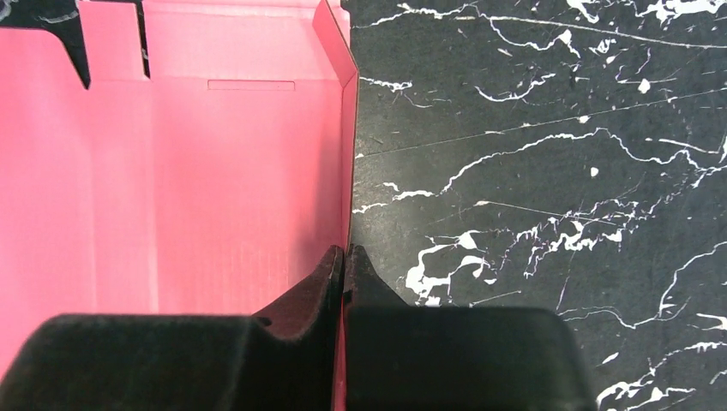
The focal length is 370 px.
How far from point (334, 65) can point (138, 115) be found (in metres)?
0.081

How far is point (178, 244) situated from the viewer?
0.153 metres

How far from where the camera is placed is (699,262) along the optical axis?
0.200 metres

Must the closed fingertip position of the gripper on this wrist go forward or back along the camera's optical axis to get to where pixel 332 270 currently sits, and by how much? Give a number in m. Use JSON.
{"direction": "back", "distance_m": 0.039}

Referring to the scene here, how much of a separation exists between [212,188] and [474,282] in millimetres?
129

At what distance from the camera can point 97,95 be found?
14.5 cm

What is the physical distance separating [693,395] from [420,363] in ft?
0.898

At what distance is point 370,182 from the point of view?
0.169 metres

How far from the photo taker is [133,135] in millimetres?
147

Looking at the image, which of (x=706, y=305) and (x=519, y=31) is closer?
(x=519, y=31)

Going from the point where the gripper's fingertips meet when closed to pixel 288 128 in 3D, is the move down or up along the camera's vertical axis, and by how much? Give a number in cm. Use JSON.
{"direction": "up", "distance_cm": 5.2}

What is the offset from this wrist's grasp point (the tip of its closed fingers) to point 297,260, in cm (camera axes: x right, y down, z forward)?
(-2.1, 0.5, 1.2)

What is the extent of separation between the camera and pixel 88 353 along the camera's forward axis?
1.22 inches

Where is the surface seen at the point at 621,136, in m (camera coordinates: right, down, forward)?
(0.129, -0.036, 0.184)

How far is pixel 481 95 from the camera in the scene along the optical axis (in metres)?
0.171

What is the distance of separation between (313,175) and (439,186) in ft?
0.193

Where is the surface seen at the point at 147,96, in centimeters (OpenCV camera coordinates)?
(-8.7, -4.5, 14.7)

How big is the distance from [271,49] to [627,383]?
0.823 feet

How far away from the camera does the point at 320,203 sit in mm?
161

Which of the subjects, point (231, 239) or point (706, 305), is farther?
point (706, 305)

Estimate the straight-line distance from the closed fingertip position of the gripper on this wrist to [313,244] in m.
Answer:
0.019

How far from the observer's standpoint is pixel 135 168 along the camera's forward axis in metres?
0.149

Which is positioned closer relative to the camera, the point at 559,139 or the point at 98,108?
the point at 98,108

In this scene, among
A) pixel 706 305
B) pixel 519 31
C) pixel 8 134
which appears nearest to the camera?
pixel 8 134

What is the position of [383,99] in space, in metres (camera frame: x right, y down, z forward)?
(0.009, -0.049, 0.166)

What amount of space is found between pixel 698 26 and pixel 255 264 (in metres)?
0.242

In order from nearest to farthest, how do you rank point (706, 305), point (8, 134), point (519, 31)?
1. point (8, 134)
2. point (519, 31)
3. point (706, 305)
